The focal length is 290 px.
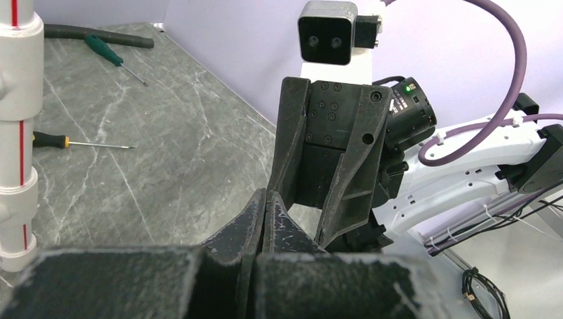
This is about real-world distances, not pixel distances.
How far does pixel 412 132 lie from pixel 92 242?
1.409 ft

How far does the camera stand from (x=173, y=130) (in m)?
0.606

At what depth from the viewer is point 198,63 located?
80.9cm

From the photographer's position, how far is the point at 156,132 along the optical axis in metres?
0.580

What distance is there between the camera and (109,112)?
0.551 meters

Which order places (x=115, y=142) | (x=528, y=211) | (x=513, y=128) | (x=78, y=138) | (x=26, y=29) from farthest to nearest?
1. (x=528, y=211)
2. (x=115, y=142)
3. (x=78, y=138)
4. (x=513, y=128)
5. (x=26, y=29)

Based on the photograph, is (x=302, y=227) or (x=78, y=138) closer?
(x=78, y=138)

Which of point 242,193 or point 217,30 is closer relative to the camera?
point 242,193

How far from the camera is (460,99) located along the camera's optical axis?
63.8 cm

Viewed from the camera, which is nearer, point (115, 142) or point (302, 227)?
point (115, 142)

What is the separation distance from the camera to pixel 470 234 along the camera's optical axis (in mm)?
723

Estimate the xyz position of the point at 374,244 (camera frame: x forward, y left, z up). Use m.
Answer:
(0.498, -0.159, -0.147)

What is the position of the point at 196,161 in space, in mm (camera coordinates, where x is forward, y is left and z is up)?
(584, 171, -4)

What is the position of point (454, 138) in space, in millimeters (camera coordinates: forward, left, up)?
(358, -214, 26)

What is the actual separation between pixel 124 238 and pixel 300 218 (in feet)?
1.121

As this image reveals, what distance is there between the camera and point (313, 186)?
0.228m

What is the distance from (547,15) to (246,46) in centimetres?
63.3

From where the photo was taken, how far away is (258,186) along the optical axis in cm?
62.7

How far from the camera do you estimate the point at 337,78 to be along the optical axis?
0.748 feet

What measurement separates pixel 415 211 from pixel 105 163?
51.3 cm

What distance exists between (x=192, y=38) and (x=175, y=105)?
0.305m

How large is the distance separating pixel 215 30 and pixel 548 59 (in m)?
0.755

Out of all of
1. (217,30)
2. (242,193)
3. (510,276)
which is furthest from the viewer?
(510,276)
